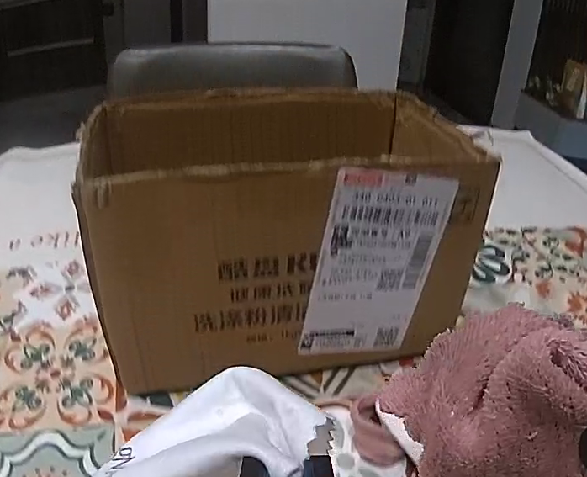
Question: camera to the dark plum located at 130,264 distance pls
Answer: I'd need a view that shows the dark plum, and this one doesn't.

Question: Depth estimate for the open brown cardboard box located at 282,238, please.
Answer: 27 cm

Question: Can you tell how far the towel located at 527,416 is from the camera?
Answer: 14 cm

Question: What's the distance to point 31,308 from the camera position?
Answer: 38 cm

